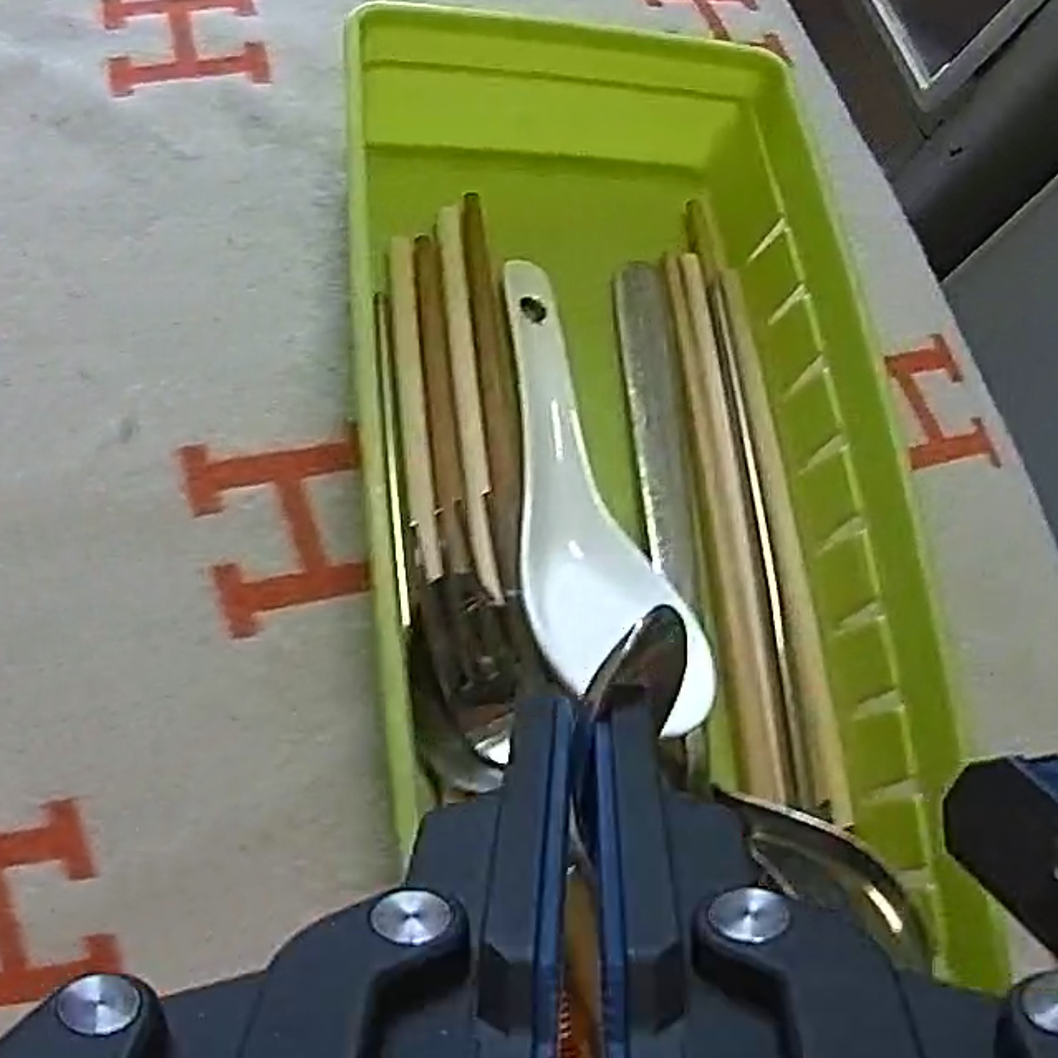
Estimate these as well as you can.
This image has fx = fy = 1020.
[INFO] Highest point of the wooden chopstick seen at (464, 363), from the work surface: 16 mm
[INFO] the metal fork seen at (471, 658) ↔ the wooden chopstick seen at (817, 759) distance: 87 mm
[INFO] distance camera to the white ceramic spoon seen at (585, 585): 204 mm
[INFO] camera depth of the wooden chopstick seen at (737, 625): 234 mm
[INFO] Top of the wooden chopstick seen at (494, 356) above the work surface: 15 mm
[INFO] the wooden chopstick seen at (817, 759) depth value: 226 mm
